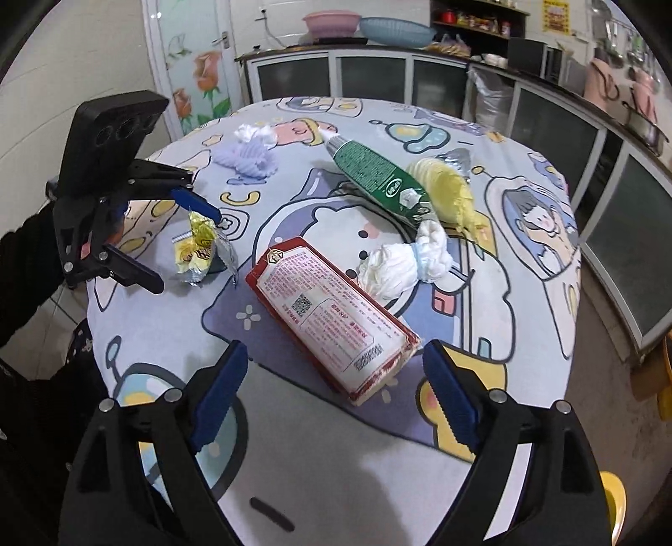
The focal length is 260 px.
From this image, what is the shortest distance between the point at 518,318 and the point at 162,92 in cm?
243.4

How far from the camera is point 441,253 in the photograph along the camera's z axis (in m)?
0.19

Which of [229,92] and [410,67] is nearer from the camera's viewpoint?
[410,67]

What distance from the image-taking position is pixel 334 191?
0.30 metres

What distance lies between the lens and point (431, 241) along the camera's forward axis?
0.642 ft

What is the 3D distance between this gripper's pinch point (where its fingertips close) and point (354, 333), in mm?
13

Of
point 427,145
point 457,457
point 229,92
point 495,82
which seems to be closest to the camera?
point 457,457

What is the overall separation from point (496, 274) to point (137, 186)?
1.122 feet

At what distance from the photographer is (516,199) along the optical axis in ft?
0.94

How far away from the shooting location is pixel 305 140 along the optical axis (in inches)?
16.05

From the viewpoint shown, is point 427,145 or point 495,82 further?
point 495,82

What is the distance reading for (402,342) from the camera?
0.13 metres

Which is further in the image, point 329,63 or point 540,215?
point 329,63

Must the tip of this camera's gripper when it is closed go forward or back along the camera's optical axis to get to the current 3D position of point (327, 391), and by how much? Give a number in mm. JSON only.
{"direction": "forward", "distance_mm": 22}

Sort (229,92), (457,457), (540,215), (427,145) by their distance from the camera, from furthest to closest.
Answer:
(229,92), (427,145), (540,215), (457,457)

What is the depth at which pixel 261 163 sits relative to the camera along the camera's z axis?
0.32 meters

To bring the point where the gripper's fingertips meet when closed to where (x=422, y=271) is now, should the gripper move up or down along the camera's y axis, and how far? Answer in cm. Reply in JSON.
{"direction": "up", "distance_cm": 3.8}

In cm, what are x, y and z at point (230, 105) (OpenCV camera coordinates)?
(-85.0, -134.9, 162.3)

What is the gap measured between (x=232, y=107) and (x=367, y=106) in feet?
5.55

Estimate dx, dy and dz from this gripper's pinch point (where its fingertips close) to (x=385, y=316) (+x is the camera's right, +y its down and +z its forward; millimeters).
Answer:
(27, -12, 15)

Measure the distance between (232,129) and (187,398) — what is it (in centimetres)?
59.0

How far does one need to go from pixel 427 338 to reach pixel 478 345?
0.04 metres

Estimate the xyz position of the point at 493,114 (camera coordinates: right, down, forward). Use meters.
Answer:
(0.972, -0.983, 1.146)

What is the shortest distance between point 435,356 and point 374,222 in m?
0.18

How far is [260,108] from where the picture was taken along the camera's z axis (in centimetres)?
59.2

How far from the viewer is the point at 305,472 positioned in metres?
0.12

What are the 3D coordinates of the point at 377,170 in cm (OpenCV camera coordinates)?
(3.9, -9.7, 22.8)
